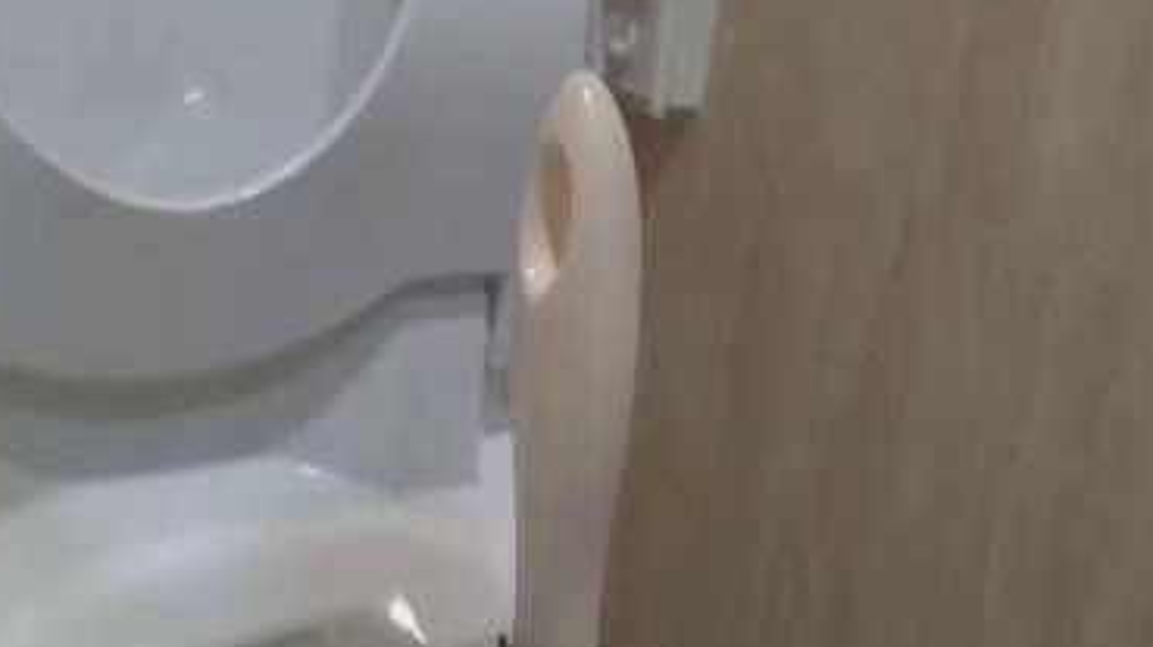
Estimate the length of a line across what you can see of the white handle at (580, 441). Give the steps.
Physical span ≈ 2.1 cm
Edges: (517, 437), (626, 444)
Apparent span = √((626 - 517)² + (444 - 437)²) = 109 px
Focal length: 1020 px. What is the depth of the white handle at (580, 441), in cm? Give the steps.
Distance from the camera = focal length · physical span / apparent span = 1020 · 2.1 / 109 = 19.7 cm
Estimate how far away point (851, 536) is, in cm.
76.7
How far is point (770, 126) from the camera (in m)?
0.804
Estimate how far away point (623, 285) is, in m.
0.182
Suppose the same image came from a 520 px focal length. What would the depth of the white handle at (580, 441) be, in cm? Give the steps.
Distance from the camera = focal length · physical span / apparent span = 520 · 2.1 / 109 = 10.0 cm
